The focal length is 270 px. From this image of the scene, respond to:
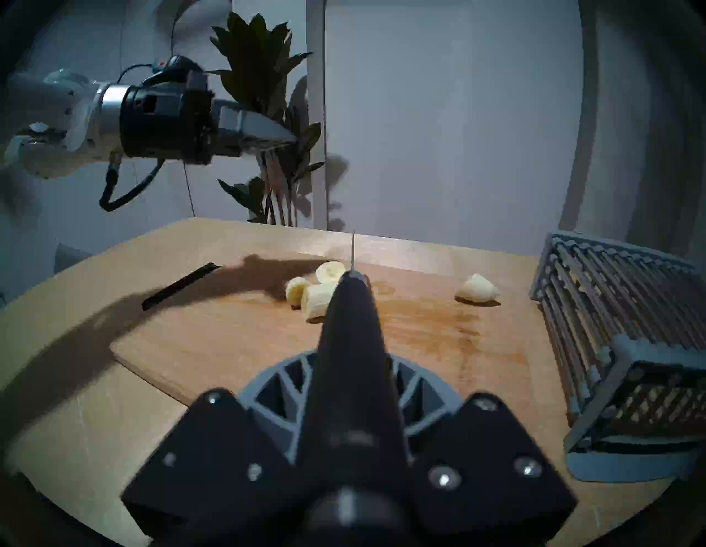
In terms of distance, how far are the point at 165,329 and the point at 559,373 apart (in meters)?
0.373

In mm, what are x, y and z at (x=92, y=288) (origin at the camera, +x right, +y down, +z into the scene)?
(-395, 22, 352)

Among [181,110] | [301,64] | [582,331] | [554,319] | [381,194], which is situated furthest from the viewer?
[381,194]

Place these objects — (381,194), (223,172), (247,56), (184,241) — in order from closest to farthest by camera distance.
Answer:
(184,241), (247,56), (381,194), (223,172)

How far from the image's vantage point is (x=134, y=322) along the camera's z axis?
256 millimetres

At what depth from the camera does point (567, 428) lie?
0.164 metres

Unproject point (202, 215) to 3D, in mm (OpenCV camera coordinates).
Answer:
(-1257, -507, 2216)

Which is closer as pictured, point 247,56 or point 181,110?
point 181,110

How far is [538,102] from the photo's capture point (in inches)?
38.87

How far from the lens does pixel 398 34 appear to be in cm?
120.2

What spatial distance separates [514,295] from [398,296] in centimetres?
16.0

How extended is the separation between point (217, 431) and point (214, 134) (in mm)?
269

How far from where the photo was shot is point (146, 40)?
1470mm

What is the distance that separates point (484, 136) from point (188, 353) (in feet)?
4.511

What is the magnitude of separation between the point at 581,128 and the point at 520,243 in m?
0.662

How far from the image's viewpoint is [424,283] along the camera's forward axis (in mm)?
321

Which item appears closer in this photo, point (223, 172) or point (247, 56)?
point (247, 56)

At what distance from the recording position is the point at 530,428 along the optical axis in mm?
153

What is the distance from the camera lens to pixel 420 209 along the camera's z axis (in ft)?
5.110

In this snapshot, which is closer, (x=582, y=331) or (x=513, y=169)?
(x=582, y=331)

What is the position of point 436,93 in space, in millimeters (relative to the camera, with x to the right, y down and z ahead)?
(448, -925, 1268)

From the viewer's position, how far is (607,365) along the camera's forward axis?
0.135 metres

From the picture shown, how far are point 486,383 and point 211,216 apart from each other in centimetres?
241.6
